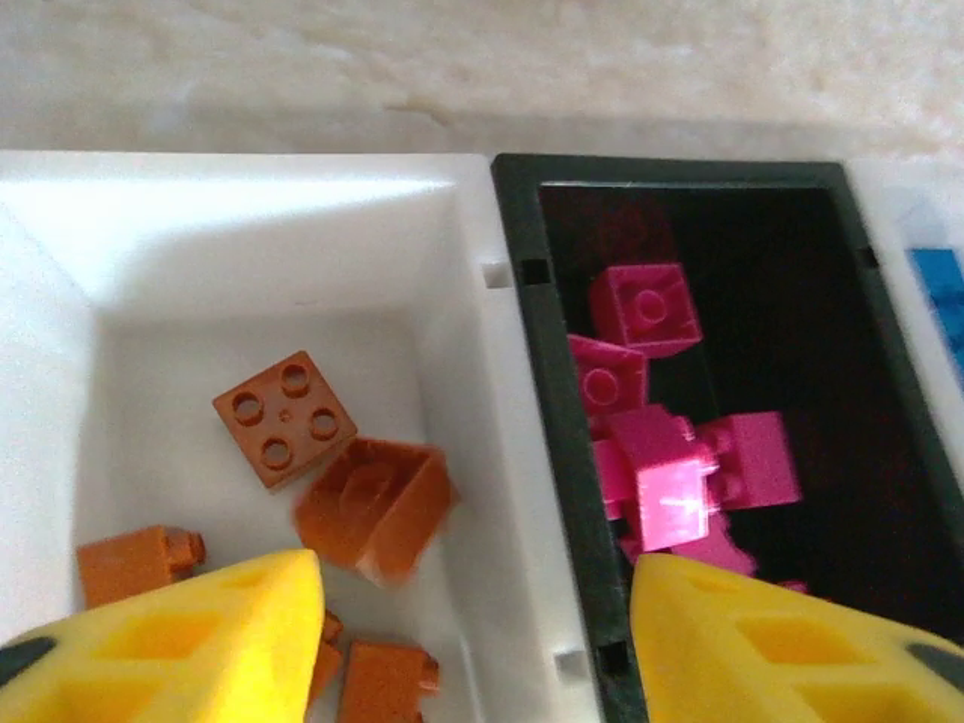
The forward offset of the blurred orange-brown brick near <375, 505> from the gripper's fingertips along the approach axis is 5.2 cm.
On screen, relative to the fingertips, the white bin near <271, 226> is higher.
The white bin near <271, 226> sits 10.6 cm from the gripper's fingertips.
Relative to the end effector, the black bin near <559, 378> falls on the right.
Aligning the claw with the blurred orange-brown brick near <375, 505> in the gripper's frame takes 2.6 cm left and 2.7 cm down.
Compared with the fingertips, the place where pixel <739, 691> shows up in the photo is lower.
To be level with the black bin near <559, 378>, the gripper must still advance 5.6 cm.
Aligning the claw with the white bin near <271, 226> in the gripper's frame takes 5.3 cm left and 3.7 cm up.
